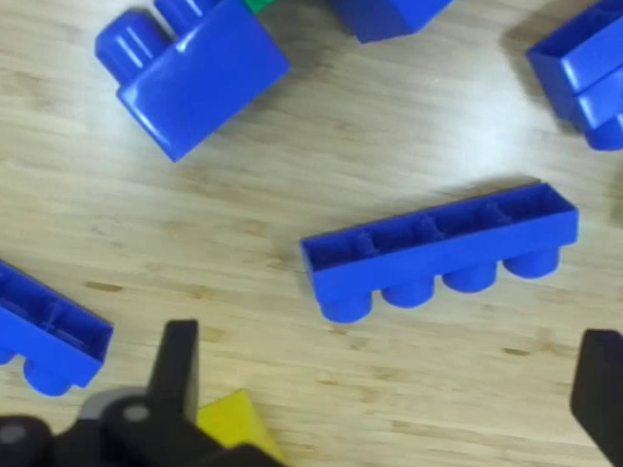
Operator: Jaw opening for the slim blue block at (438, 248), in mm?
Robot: 41
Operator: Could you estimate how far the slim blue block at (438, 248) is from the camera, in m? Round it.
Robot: 0.32
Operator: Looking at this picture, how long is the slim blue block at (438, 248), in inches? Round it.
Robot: 5
